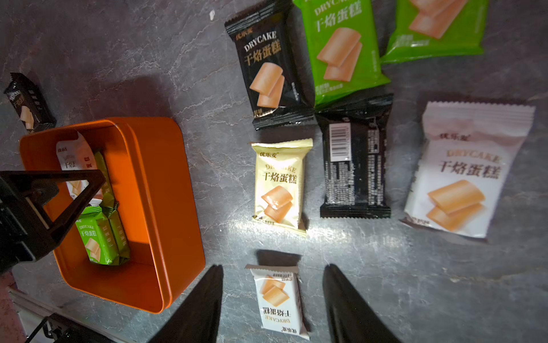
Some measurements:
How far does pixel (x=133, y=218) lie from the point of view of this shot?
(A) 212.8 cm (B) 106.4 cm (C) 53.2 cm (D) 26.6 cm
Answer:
(D)
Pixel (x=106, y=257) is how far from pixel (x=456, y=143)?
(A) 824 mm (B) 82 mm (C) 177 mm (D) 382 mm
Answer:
(D)
